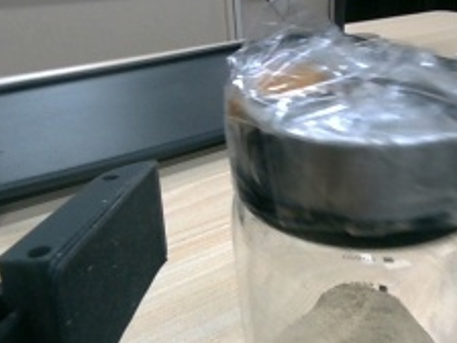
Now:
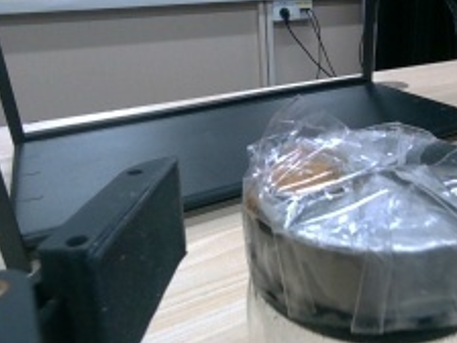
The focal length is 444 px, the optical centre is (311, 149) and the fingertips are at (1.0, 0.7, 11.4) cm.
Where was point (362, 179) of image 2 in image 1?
[353, 85]
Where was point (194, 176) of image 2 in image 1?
[165, 128]
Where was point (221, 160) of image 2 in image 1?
[193, 110]
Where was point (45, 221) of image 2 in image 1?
[7, 175]
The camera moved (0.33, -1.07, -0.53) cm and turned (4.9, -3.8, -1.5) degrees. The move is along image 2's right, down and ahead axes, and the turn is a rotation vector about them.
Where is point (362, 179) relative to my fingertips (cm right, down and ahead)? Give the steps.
Same point in image 1: (353, 85)
Lens distortion: small
Corrected for the turn = (353, 85) rotated by (-4.9, 3.8, 1.5) degrees = (384, 125)
Parallax in y = 125 − 179 = -54 px
Pixels from centre = 125 − 149 = -24 px
Depth = (focal length × move down − pixels from centre × move ahead) / parallax = (444 × (-1.07) − (-24) × (-0.53)) / (-54) = (-475.08 − 12.72) / (-54) = -487.8 / (-54) = 9.0 cm
Right of the camera = (x − centre x) × depth / focal length = (362 − 311) × 9.0 / 444 = 1.0 cm
Down from the camera = (y − centre y) × depth / focal length = (179 − 149) × 9.0 / 444 = 0.6 cm
Offset = (right, down, depth) − fingertips = (1.0, 0.6, 9.0) − (1.0, 0.7, 11.4) = (0.0, -0.1, -2.4) cm
Between the fingers? yes
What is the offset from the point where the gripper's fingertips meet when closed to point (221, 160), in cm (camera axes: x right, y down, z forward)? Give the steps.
Same point in image 1: (193, 110)
Lens distortion: small
Corrected for the turn = (193, 110) rotated by (-4.9, 3.8, 1.5) degrees = (225, 146)
Parallax in y = 146 − 160 = -14 px
Pixels from centre = 146 − 149 = -3 px
Depth = (focal length × move down − pixels from centre × move ahead) / parallax = (444 × (-1.07) − (-3) × (-0.53)) / (-14) = (-475.08 − 1.59) / (-14) = -476.67 / (-14) = 34.0 cm
Right of the camera = (x − centre x) × depth / focal length = (221 − 311) × 34.0 / 444 = -6.9 cm
Down from the camera = (y − centre y) × depth / focal length = (160 − 149) × 34.0 / 444 = 0.8 cm
Offset = (right, down, depth) − fingertips = (-6.9, 0.8, 34.0) − (1.0, 0.7, 11.4) = (-7.9, 0.1, 22.6) cm
Between the fingers? no
